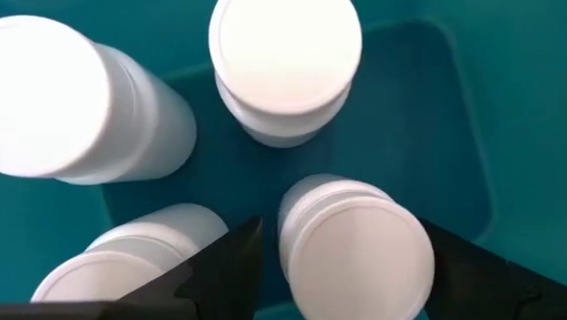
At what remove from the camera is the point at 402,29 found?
0.501 ft

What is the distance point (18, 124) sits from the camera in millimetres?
78

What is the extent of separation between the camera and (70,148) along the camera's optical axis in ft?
0.259

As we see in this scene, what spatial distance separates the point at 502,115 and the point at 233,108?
5.15 inches

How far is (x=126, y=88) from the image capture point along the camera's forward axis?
87 millimetres

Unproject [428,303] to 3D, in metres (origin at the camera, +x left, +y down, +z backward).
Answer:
(-0.039, 0.039, -0.087)

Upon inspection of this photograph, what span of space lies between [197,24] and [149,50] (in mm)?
24

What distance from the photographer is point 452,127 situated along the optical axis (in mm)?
153

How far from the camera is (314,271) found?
3.07 inches

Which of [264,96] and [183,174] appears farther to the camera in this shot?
[183,174]

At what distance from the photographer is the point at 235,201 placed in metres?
0.151

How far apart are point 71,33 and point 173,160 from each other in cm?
5.7

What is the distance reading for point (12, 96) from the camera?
0.079m

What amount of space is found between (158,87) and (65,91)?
0.107 ft

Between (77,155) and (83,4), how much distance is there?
104 mm

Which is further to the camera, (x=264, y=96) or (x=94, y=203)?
(x=94, y=203)

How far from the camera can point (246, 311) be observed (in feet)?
0.279

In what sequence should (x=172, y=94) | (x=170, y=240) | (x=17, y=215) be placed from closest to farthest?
(x=170, y=240) → (x=172, y=94) → (x=17, y=215)

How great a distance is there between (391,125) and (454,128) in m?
0.030

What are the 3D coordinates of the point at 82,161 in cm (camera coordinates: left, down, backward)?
(4.6, 0.0, -8.0)

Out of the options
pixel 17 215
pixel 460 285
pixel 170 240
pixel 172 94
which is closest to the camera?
pixel 460 285

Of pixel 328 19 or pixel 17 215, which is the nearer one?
pixel 328 19

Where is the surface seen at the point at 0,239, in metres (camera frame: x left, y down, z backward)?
(0.119, 0.034, -0.149)
